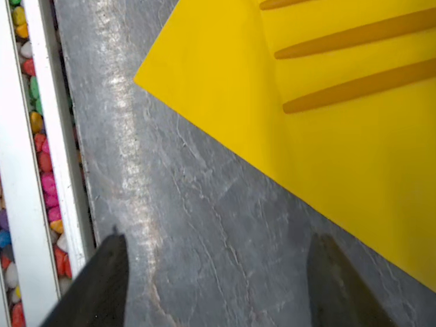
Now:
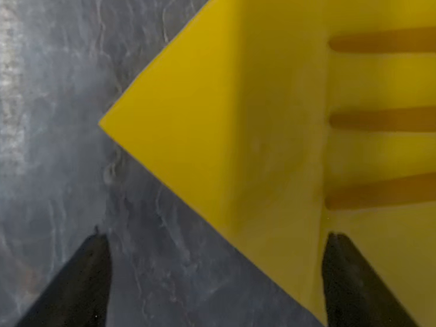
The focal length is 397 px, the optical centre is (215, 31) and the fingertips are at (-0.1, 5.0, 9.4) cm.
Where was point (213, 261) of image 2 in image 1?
[222, 166]
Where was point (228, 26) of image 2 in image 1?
[194, 11]
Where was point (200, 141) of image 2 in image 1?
[195, 85]
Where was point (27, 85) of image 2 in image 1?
[95, 70]
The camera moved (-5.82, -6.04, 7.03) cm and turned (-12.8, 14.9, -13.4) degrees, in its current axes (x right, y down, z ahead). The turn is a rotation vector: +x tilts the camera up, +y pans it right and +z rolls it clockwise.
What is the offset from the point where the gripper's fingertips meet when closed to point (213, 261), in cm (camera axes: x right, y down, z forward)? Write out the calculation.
Same point in image 1: (222, 166)
Lens distortion: small
Corrected for the turn = (222, 166) rotated by (12.8, -14.9, 13.4) degrees = (98, 62)
Disparity in y = 62 - 261 = -199 px
Pixels from centre = 62 - 31 = 31 px
Depth = (focal length * move down - pixels from centre * move ahead) / disparity = (397 * (-6.04) - 31 * 7.03) / (-199) = (-2397.88 - 217.93) / (-199) = -2615.81 / (-199) = 13.1 cm
Right of the camera: about -0.1 cm
Down from the camera: about 7.1 cm
Offset = (right, down, depth) - fingertips = (-0.1, 7.1, 13.1) - (-0.1, 5.0, 9.4) = (0.0, 2.1, 3.7) cm
Is that point where the fingertips would close? no
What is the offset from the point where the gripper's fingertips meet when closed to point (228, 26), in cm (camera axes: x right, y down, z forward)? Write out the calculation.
Same point in image 1: (194, 11)
Lens distortion: small
Corrected for the turn = (194, 11) rotated by (12.8, -14.9, 13.4) degrees = (101, -101)
Disparity in x = 101 - 228 = -127 px
Pixels from centre = 101 - 215 = -114 px
Depth = (focal length * move right - pixels from centre * move ahead) / disparity = (397 * (-5.82) - (-114) * 7.03) / (-127) = (-2310.54 - (-801.42)) / (-127) = -1509.12 / (-127) = 11.9 cm
Right of the camera = (x - centre x) * depth / focal length = (228 - 215) * 11.9 / 397 = 0.4 cm
Down from the camera = (y - centre y) * depth / focal length = (26 - 31) * 11.9 / 397 = -0.1 cm
Offset = (right, down, depth) - fingertips = (0.4, -0.1, 11.9) - (-0.1, 5.0, 9.4) = (0.5, -5.1, 2.5) cm
Is that point where the fingertips would close? no
